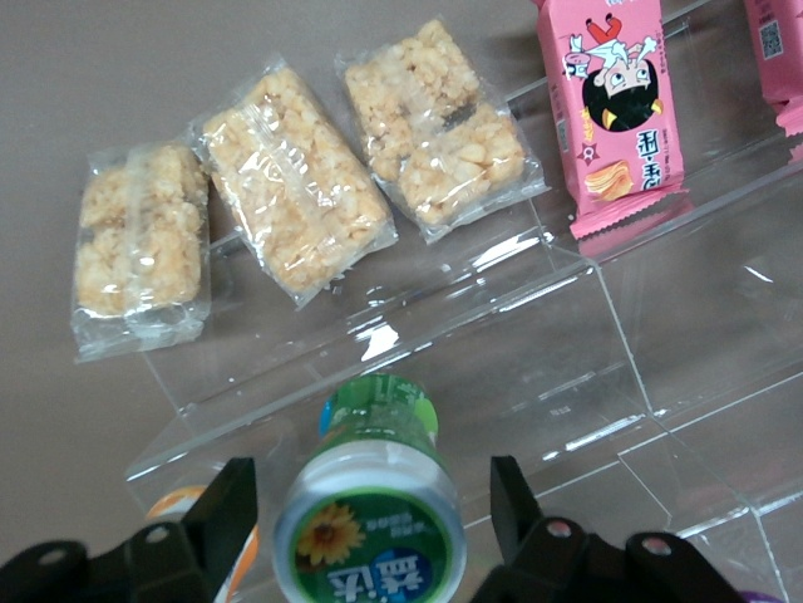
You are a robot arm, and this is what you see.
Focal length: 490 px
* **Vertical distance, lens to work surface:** 291 mm.
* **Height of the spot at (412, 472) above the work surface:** 169 mm.
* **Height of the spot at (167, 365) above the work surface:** 0 mm.
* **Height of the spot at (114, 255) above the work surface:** 48 mm.
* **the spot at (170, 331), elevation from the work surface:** 57 mm.
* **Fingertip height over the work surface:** 147 mm.
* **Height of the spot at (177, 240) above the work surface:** 46 mm.
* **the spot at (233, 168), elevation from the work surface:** 29 mm.
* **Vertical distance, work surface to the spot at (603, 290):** 0 mm.
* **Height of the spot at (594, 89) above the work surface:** 67 mm.
